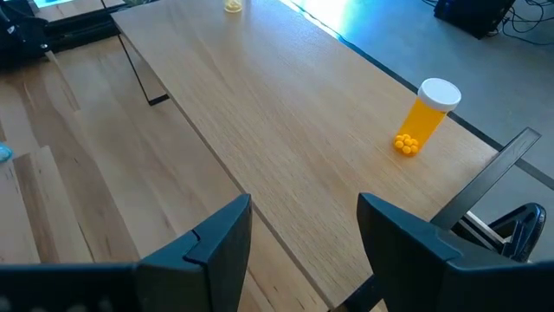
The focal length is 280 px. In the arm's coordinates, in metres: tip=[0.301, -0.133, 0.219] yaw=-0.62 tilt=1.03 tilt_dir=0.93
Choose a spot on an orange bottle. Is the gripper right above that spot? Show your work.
Orange bottle: pixel (425, 117)
Going straight down, the gripper lands at: (295, 270)
Offset right in the image ≈ 0.092 m
Offset up in the image ≈ 0.093 m
Image right, in the arm's axes = (cos(yaw), sin(yaw)) = (cos(-0.62), sin(-0.62)) = (0.814, -0.581)
Image up, in the arm's axes = (-sin(yaw), cos(yaw)) = (0.581, 0.814)
Move = offset right * image right + offset up * image up = 0.092 * (0.814, -0.581) + 0.093 * (0.581, 0.814) = (0.129, 0.022) m
New position = tip + move = (0.301, -0.133) + (0.129, 0.022) = (0.430, -0.111) m
Length of the move = sqrt(0.129^2 + 0.022^2) = 0.131 m
Lined up (within 0.02 m)? 0.131 >= 0.02, so no
